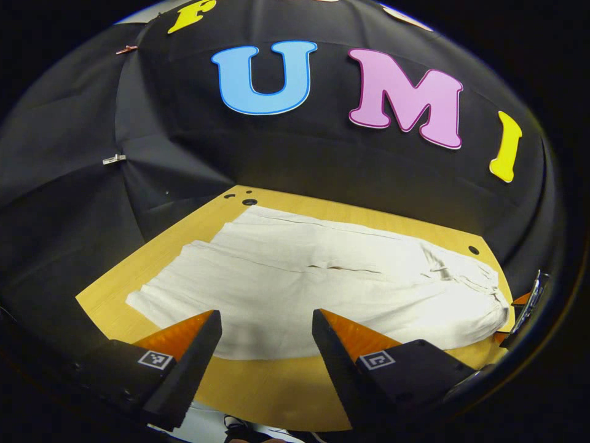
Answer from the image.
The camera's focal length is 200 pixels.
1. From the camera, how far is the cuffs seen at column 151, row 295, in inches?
Approx. 11.1 in
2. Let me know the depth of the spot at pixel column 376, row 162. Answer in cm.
Approx. 53.0 cm
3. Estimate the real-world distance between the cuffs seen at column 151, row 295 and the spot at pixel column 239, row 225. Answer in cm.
Approx. 31.8 cm
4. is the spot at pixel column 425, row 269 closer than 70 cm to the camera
Yep
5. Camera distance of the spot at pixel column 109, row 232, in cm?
Approx. 56.0 cm
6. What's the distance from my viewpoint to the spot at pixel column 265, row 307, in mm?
Approx. 305 mm
